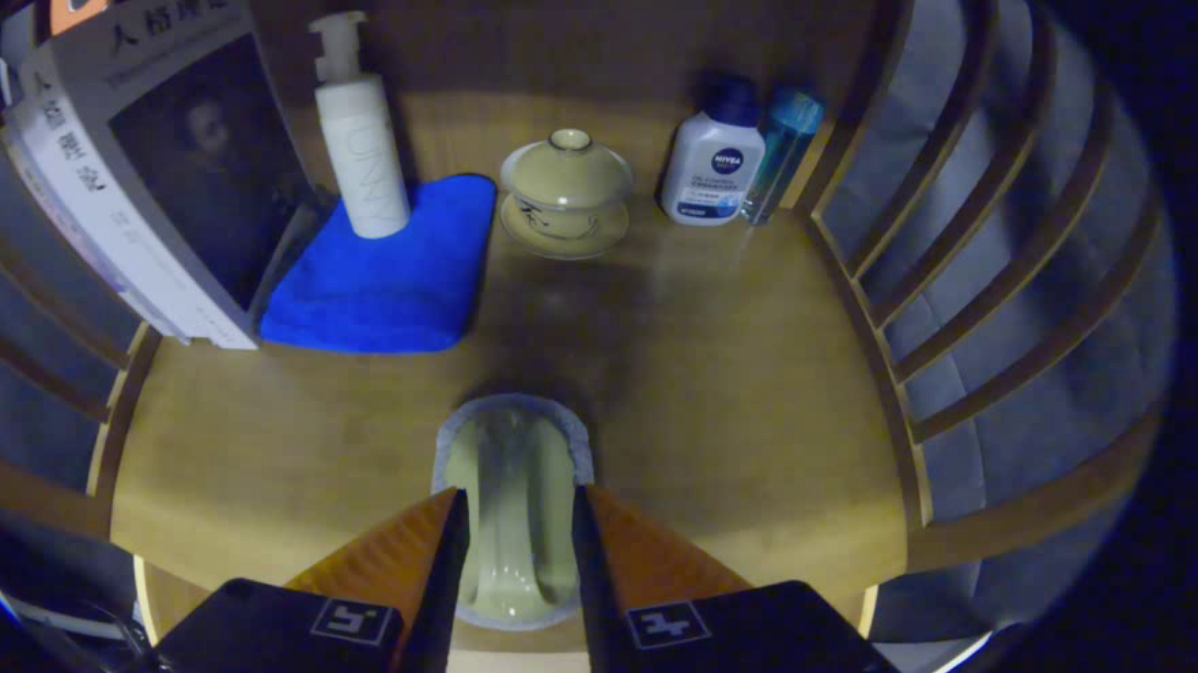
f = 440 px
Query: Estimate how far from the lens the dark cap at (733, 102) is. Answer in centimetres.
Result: approx. 21.2 centimetres
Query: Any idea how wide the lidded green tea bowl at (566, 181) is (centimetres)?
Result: approx. 7.6 centimetres
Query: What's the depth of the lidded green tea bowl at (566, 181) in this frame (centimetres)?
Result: approx. 23.5 centimetres
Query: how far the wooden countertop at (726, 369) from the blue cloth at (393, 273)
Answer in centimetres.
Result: approx. 20.7 centimetres
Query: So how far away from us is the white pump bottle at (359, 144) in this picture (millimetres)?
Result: approx. 230 millimetres
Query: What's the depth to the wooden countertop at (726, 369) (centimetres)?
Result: approx. 23.5 centimetres
